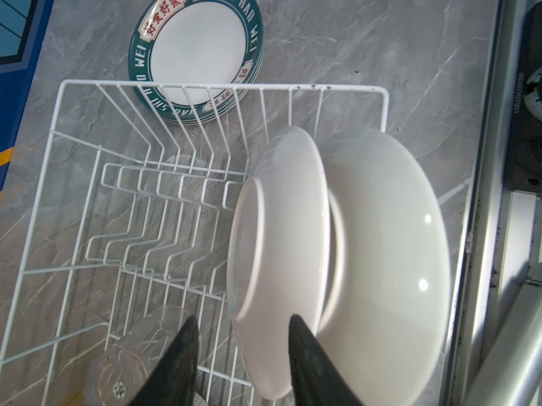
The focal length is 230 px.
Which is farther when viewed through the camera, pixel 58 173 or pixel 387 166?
pixel 58 173

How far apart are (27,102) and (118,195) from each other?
278mm

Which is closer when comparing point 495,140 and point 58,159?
point 495,140

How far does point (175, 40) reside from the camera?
12.71 inches

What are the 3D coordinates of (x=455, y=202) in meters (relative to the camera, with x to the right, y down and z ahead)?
(0.203, -0.001, 0.282)

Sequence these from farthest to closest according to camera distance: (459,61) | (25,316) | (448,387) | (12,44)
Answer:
(12,44), (25,316), (459,61), (448,387)

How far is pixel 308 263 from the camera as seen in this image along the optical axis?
12.0 cm

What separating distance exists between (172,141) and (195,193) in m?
0.084

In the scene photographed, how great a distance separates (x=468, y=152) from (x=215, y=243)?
31.6cm

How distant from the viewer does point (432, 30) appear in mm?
302

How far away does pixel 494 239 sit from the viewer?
277 mm

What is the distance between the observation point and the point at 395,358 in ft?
0.387

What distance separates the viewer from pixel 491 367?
0.812 feet

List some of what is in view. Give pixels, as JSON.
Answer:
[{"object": "clear tumbler", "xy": [124, 359]}]

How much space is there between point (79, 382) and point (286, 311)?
0.392m

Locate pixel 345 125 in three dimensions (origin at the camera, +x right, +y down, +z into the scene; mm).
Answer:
(91, -93, 303)

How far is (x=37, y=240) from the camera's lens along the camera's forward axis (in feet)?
1.115

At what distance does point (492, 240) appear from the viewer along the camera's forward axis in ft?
0.909
